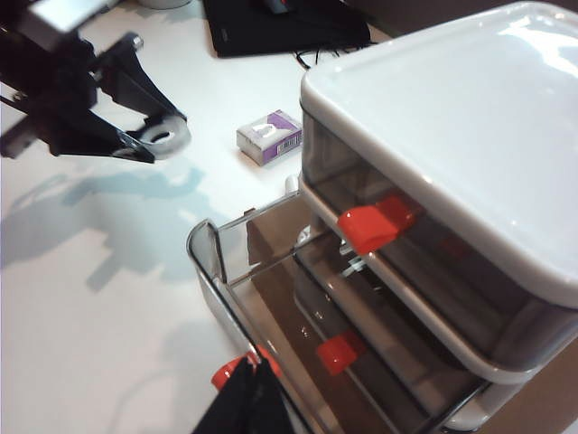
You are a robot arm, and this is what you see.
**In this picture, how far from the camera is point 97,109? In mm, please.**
598mm

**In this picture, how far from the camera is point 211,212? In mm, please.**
460mm

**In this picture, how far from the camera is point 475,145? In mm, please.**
137mm

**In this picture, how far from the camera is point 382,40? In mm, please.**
762mm

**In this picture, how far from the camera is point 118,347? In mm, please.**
348mm

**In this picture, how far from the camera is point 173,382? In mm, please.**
328mm

